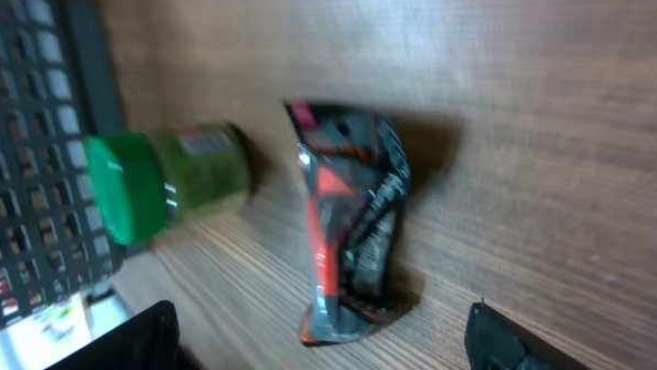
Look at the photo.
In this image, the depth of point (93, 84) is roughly 38.1 cm.
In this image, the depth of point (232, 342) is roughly 34.2 cm.
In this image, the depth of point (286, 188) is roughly 22.7 cm.
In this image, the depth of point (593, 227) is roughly 11.9 cm.
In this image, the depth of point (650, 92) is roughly 10.3 cm.
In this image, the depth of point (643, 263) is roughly 11.2 cm.
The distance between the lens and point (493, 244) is 14.3 cm.
